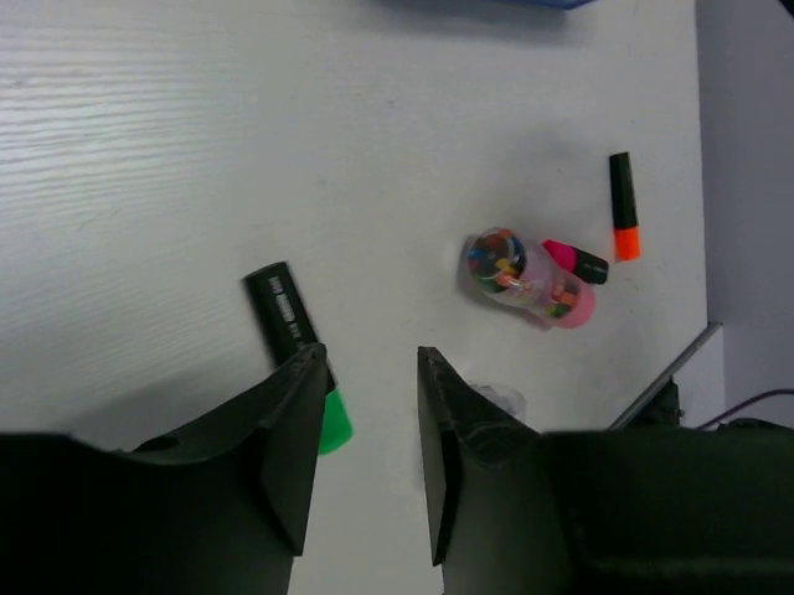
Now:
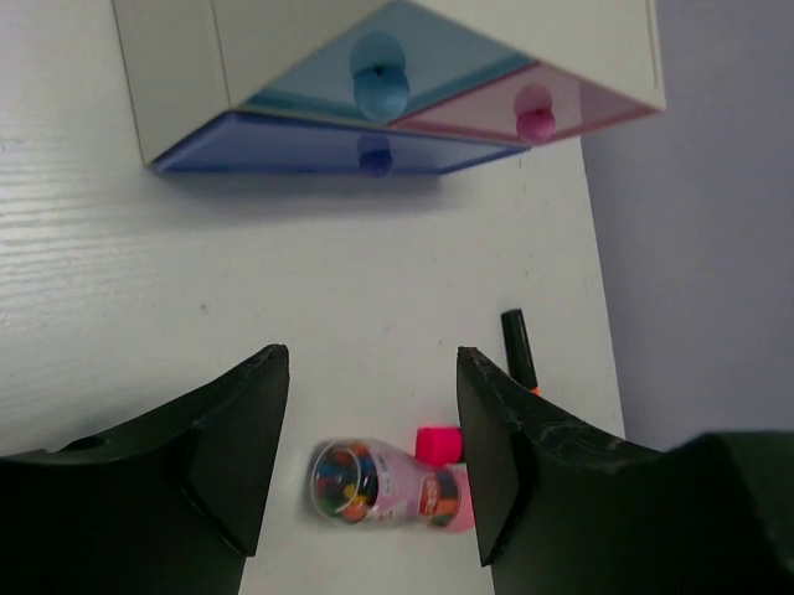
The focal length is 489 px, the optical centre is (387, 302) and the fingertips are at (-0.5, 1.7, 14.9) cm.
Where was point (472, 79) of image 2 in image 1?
out of view
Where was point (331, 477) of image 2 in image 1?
[483, 255]
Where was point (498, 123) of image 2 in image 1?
out of view
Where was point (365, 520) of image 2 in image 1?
[512, 288]
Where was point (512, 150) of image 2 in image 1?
out of view
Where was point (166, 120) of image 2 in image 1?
out of view
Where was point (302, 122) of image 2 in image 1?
out of view
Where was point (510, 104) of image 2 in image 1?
out of view
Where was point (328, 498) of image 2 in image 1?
[481, 271]
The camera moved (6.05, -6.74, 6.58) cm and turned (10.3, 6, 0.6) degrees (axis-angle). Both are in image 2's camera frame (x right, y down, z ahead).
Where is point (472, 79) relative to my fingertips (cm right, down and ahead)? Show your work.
Match in image 1: out of view, so can't triangulate
Estimated depth ≈ 18.1 cm
Right of the camera = (x − centre x) × depth / focal length = (472 − 387) × 18.1 / 489 = 3.1 cm
Down from the camera = (y − centre y) × depth / focal length = (79 − 302) × 18.1 / 489 = -8.3 cm
From the fingertips = (right, down, depth) − fingertips = (3.1, -8.3, 18.1) − (-0.5, 1.7, 14.9) = (3.6, -10.0, 3.2) cm
Would closing now pinch that exact spot? no
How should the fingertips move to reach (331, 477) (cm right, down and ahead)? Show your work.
Match in image 1: (483, 255)
Lens distortion: small
Corrected for the turn = (483, 255) rotated by (-10.3, -6, -0.6) degrees = (430, 343)
Disparity in y = 343 − 477 = -134 px
Pixels from centre = 343 − 302 = 41 px
Depth = (focal length × move down − pixels from centre × move ahead) / disparity = (489 × (-6.74) − 41 × 6.58) / (-134) = (-3295.86 − 269.78) / (-134) = -3565.64 / (-134) = 26.6 cm
Right of the camera = (x − centre x) × depth / focal length = (331 − 387) × 26.6 / 489 = -3.0 cm
Down from the camera = (y − centre y) × depth / focal length = (477 − 302) × 26.6 / 489 = 9.5 cm
From the fingertips = (right, down, depth) − fingertips = (-3.0, 9.5, 26.6) − (-0.5, 1.7, 14.9) = (-2.5, 7.8, 11.7) cm
Would closing now pinch that exact spot? no
